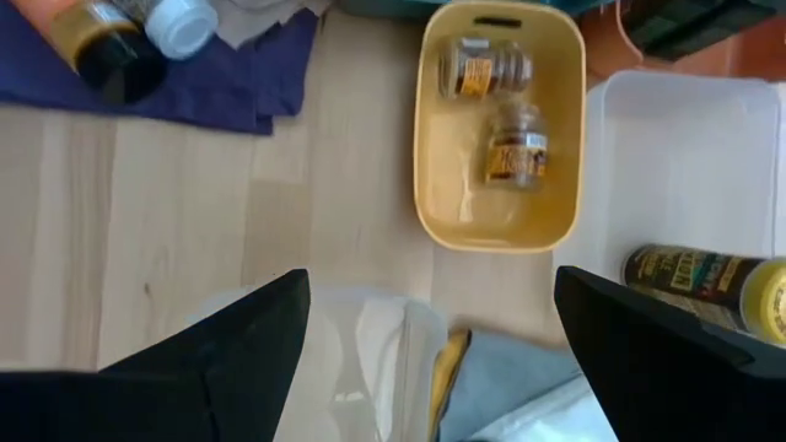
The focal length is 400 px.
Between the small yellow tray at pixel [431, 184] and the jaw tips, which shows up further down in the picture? In the picture, the jaw tips appear further down.
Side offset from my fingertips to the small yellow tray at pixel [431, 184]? It's 19 mm right.
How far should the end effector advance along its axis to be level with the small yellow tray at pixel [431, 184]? 198 mm ahead.
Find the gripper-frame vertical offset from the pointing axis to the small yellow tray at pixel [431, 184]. Shift 24 mm down.
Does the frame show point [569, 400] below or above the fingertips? In the frame, point [569, 400] is below the fingertips.
